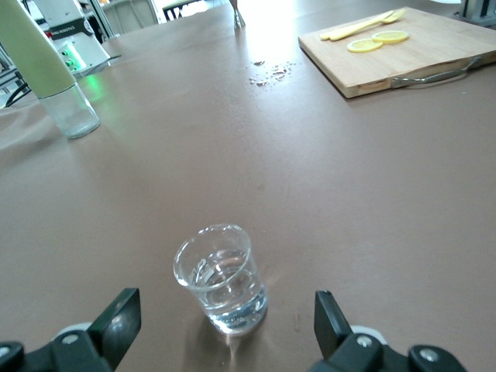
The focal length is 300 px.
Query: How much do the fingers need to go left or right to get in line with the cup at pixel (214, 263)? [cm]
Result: 1.4 cm left
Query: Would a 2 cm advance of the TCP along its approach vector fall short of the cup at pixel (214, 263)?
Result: yes
